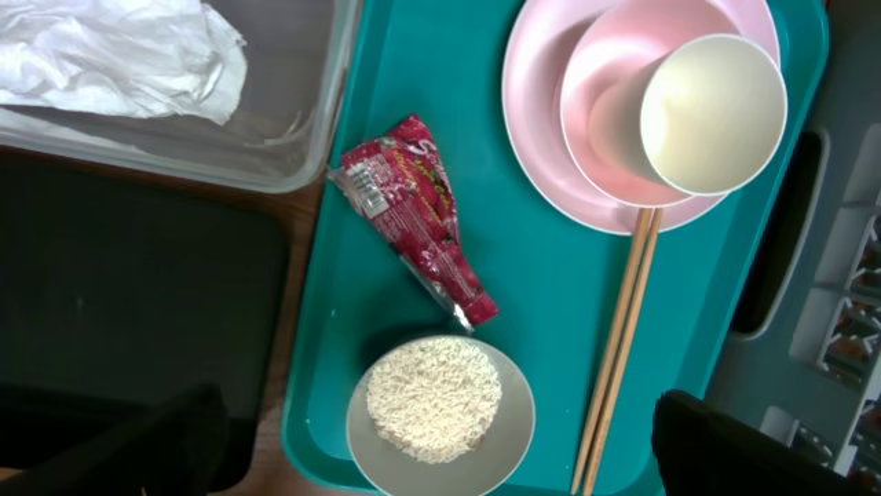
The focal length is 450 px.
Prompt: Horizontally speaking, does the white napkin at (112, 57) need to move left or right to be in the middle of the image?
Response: Right

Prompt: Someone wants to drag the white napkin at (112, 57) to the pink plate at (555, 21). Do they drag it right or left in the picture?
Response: Right

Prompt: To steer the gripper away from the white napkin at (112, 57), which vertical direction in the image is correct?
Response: Down

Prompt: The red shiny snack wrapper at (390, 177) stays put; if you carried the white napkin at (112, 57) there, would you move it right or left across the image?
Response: Right

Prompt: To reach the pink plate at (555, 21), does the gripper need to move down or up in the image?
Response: Up

